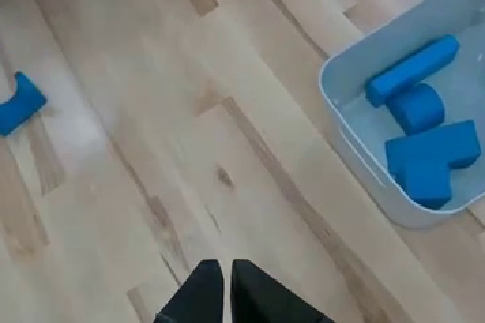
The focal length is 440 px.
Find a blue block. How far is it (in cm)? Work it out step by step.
Location: (436, 53)
Endpoints: (368, 96), (458, 42)
Apparent size = sqrt((458 - 368)**2 + (96 - 42)**2) = 105 px
Actual size ~ 8.1 cm
Distance = focal length * actual size / apparent size = 440 * 8.1 / 105 = 33.9 cm
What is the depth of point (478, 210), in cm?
34.4
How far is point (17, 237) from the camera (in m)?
0.431
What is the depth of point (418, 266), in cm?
34.3
